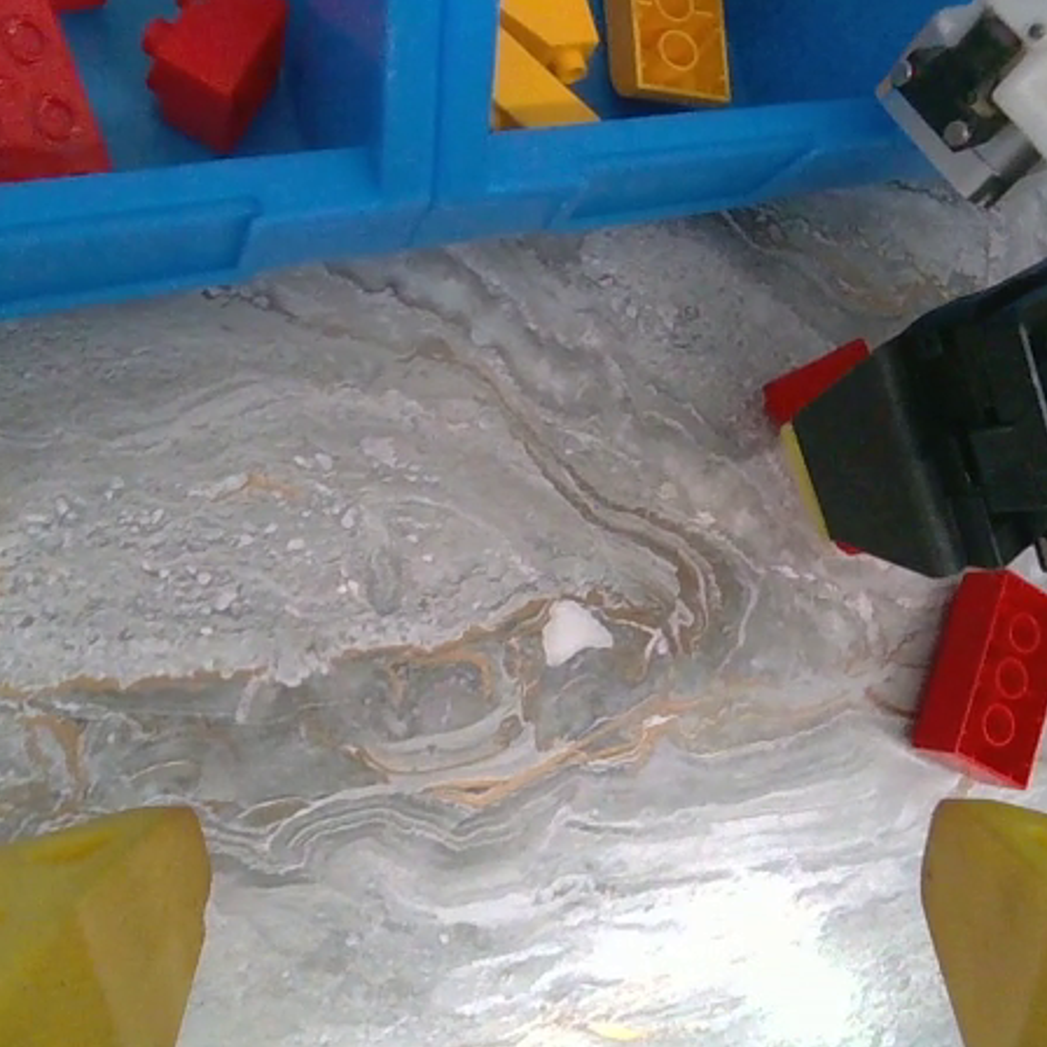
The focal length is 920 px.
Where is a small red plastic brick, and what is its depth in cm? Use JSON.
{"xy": [996, 662], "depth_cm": 29.4}
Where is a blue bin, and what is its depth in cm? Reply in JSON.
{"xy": [375, 153], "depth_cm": 20.2}
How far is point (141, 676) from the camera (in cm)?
22.8
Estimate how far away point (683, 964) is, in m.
0.27
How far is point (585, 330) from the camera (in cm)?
28.4
